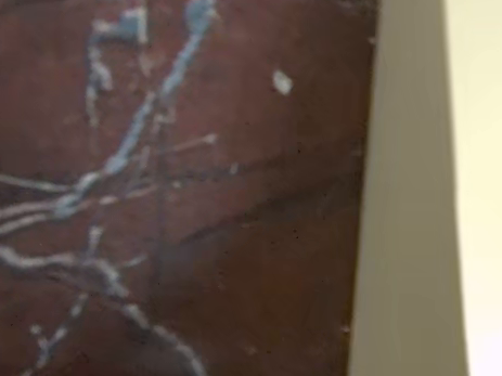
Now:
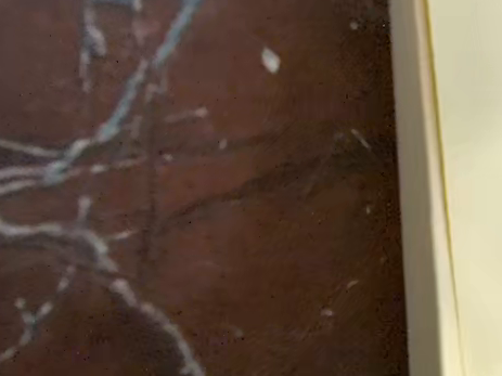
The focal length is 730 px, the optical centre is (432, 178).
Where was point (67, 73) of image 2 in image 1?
[74, 110]
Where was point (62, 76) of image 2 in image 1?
[69, 113]
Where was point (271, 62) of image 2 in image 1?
[283, 84]
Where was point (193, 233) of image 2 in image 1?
[204, 257]
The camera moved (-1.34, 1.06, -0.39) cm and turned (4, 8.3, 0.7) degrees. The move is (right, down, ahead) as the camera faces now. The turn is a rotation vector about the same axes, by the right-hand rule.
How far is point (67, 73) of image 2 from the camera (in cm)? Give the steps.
In image 1: (74, 110)
Lens distortion: small, but non-square pixels can throw off triangulation
Estimated depth ≈ 8.8 cm
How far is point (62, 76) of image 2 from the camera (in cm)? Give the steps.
In image 1: (69, 113)
Lens distortion: small, but non-square pixels can throw off triangulation
Estimated depth ≈ 8.7 cm
